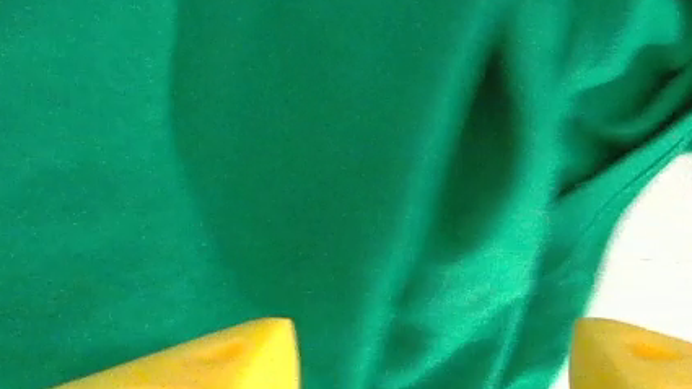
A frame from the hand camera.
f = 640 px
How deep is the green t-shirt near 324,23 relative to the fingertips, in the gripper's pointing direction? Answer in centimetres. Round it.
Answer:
8cm.
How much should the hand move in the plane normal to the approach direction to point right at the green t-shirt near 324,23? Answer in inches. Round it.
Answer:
Left: 1in, then up: 1in.
